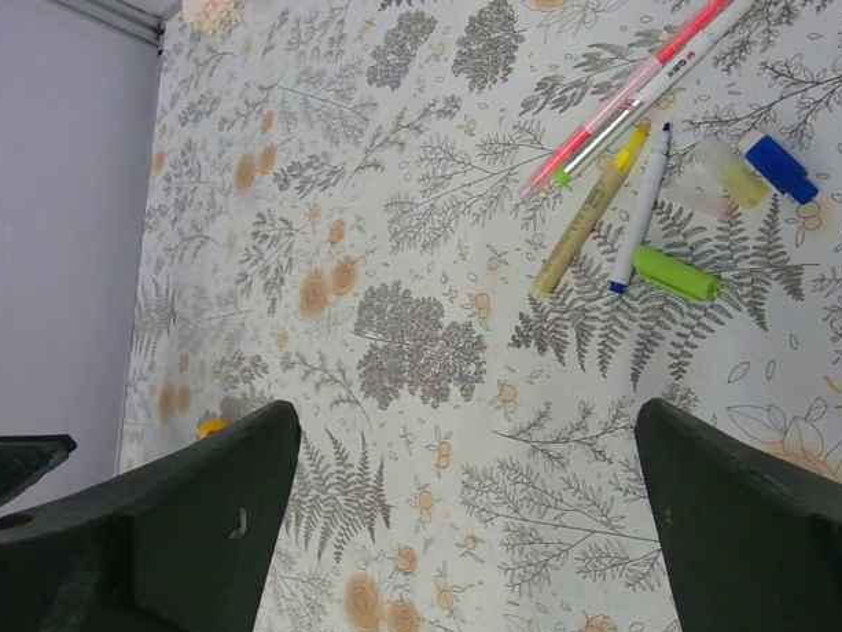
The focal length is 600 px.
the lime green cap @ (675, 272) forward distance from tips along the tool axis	12.2 cm
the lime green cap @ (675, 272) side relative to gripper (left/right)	Right
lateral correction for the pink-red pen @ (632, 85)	Right
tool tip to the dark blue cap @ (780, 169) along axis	13.5 cm
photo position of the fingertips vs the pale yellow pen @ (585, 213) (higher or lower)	Lower
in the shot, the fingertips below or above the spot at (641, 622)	Above
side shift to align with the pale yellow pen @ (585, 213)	Right by 6.2 cm
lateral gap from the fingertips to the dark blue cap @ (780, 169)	Right by 13.4 cm
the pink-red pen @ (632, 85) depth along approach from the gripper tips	21.2 cm
